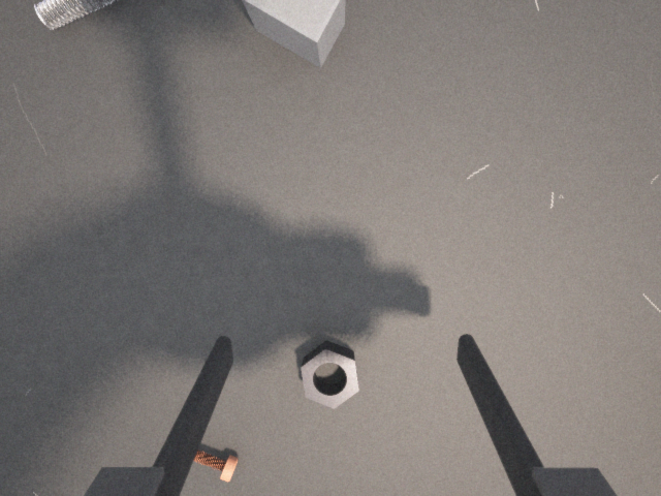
[INFO] the bolt near (218, 464) depth (from camera): 21.0 cm
[INFO] the block near (300, 25) camera range: 16.4 cm
[INFO] point-to-point distance the bolt near (218, 464)–the block near (300, 25): 20.5 cm
